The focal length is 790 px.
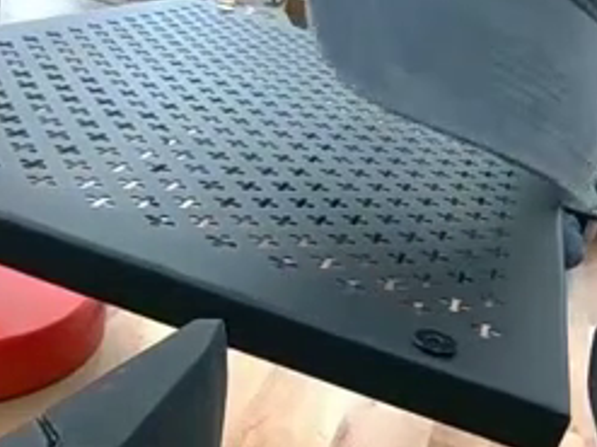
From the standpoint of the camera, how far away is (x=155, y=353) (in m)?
0.09

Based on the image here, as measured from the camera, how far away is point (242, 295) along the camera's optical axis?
159mm

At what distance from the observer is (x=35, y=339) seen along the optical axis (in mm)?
381

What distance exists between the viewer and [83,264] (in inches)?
6.66

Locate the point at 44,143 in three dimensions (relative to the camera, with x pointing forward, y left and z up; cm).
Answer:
(20.7, 6.5, 2.1)

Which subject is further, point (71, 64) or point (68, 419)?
point (71, 64)

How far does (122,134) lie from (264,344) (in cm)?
9.1

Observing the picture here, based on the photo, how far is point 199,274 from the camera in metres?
0.16

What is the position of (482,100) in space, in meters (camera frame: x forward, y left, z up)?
(0.231, -0.055, 0.037)

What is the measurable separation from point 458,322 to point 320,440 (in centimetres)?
23.7

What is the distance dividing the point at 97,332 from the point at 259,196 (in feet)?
0.82

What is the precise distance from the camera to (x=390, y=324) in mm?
158

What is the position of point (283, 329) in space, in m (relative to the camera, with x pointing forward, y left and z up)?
(0.156, 0.003, -0.021)

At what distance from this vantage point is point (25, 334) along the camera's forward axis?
377 mm

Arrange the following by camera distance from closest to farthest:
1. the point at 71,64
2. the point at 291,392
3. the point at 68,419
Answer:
the point at 68,419 < the point at 71,64 < the point at 291,392

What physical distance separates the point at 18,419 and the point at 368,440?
0.17 m

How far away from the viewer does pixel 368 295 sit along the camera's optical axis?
0.17 metres

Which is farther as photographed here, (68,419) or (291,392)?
(291,392)

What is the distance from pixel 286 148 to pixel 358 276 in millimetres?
75

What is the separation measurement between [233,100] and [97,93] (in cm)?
4.5

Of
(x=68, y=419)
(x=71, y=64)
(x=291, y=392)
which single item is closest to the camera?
(x=68, y=419)

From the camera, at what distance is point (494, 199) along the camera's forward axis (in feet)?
0.79
